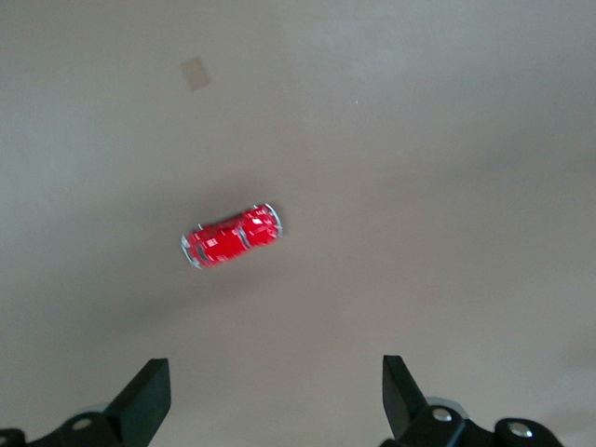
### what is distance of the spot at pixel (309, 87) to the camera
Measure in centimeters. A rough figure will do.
39 centimeters

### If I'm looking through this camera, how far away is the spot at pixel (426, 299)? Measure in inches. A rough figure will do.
19 inches

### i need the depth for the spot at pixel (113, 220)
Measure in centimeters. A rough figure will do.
42 centimeters

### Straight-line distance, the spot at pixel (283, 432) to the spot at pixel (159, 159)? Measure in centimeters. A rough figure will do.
43 centimeters

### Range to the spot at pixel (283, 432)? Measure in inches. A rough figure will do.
21 inches

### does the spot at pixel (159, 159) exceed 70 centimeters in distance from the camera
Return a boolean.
false

